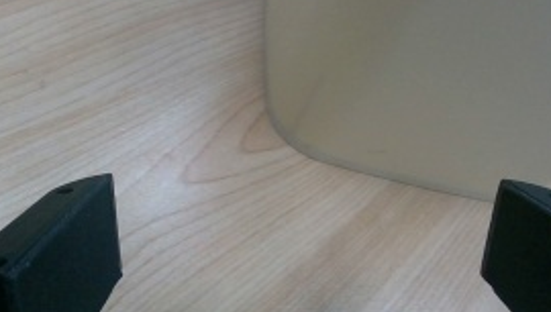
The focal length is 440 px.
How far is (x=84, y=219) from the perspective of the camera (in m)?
0.079

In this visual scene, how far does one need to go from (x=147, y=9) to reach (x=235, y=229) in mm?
117

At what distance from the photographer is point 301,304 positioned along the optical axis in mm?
139

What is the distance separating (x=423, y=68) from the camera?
0.146 m

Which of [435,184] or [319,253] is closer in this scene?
[319,253]

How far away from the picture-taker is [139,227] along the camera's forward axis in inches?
5.38

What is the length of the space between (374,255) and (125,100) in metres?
0.109

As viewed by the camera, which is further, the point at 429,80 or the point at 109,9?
the point at 109,9

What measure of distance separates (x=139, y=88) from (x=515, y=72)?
0.133 m

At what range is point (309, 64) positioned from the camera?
16.0 centimetres

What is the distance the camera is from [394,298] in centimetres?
15.3

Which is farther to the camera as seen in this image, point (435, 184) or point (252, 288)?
point (435, 184)

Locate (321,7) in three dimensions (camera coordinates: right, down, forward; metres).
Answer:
(0.015, -0.048, 0.148)

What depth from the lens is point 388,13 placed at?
0.442ft

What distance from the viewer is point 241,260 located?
0.142m

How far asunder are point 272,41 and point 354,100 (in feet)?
0.187

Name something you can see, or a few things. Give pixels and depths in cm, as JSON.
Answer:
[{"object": "cream bin", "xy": [482, 54], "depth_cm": 14.1}]

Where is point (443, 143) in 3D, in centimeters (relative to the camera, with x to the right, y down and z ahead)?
(6.5, -0.4, 17.3)
